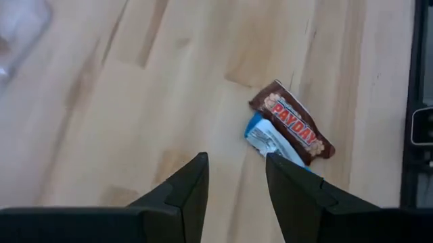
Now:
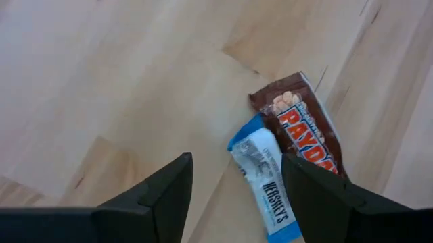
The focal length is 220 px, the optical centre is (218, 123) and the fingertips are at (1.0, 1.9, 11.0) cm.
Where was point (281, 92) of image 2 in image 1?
[267, 95]
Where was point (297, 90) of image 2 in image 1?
[276, 91]
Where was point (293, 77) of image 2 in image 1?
[273, 84]
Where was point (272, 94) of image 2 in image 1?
[263, 97]
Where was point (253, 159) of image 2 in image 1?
[261, 139]
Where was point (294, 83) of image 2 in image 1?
[274, 87]
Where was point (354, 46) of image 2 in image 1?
[307, 54]
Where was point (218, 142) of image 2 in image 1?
[237, 135]
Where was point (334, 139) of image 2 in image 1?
[307, 114]
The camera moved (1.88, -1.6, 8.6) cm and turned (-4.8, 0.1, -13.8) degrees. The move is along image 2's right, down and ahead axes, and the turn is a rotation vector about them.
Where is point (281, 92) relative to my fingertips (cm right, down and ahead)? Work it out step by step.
Match in image 1: (267, 95)
Lens distortion: small
With the camera's turn undone = (267, 95) rotated by (4.8, -0.1, 13.8) degrees = (275, 89)
Disparity in x = 275 - 281 = -6 px, too small to triangulate
Estimated depth ≈ 14.8 cm
Right of the camera = (x - centre x) * depth / focal length = (281 - 218) * 14.8 / 220 = 4.2 cm
Down from the camera = (y - centre y) * depth / focal length = (92 - 123) * 14.8 / 220 = -2.1 cm
Offset = (right, down, depth) - fingertips = (4.2, -2.1, 14.8) - (1.0, 1.9, 11.0) = (3.2, -4.0, 3.8) cm
Between the fingers? no
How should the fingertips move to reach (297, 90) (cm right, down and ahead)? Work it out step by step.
Match in image 1: (276, 91)
Lens distortion: small
With the camera's turn undone = (276, 91) rotated by (4.8, -0.1, 13.8) degrees = (285, 87)
Disparity in x = 285 - 297 = -12 px
Pixels from centre = 285 - 218 = 67 px
Depth = (focal length * move right - pixels from centre * move ahead) / disparity = (220 * 1.88 - 67 * 8.6) / (-12) = (413.6 - 576.2) / (-12) = -162.6 / (-12) = 13.5 cm
Right of the camera = (x - centre x) * depth / focal length = (297 - 218) * 13.5 / 220 = 4.8 cm
Down from the camera = (y - centre y) * depth / focal length = (90 - 123) * 13.5 / 220 = -2.0 cm
Offset = (right, down, depth) - fingertips = (4.8, -2.0, 13.5) - (1.0, 1.9, 11.0) = (3.8, -3.9, 2.5) cm
Between the fingers? no
